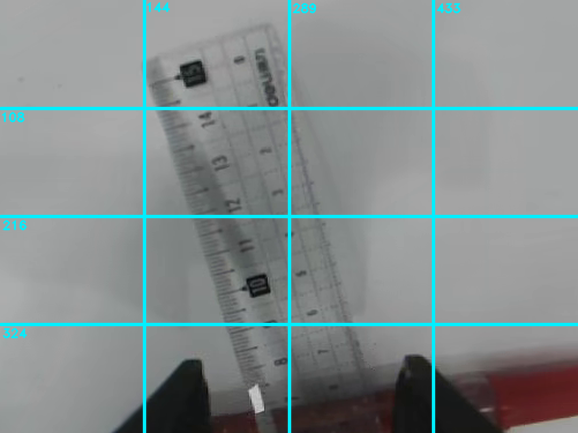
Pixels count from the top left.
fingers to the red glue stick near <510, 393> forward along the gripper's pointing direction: 0.7 inches
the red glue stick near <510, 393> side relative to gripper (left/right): right
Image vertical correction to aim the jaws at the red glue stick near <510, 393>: down
